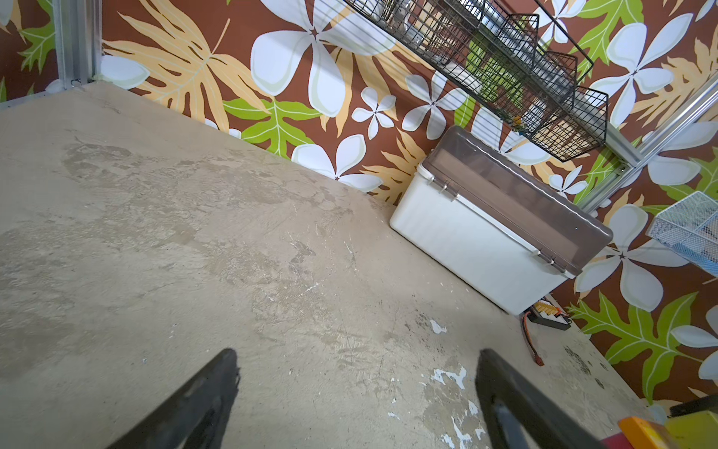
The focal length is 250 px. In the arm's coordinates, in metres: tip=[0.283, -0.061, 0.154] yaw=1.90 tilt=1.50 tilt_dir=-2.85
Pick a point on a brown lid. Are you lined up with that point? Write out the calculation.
Brown lid: pixel (467, 167)
Where the gripper would land, going straight down: below the picture
Offset right in the picture ≈ 0.204 m
Offset up in the picture ≈ 0.367 m
Picture right, in the arm's axes = (cos(yaw), sin(yaw)) = (cos(1.90), sin(1.90)) = (-0.323, 0.946)
Picture up, in the arm's axes = (-sin(yaw), cos(yaw)) = (-0.946, -0.323)
Move = offset right * picture right + offset up * picture up = 0.204 * (-0.323, 0.946) + 0.367 * (-0.946, -0.323) = (-0.413, 0.074) m
New position = tip + move = (0.283, -0.061) + (-0.413, 0.074) = (-0.130, 0.013) m
Distance to move = sqrt((-0.413)^2 + 0.074^2) = 0.420 m
Lined up (within 0.02 m)? 0.420 >= 0.02, so no
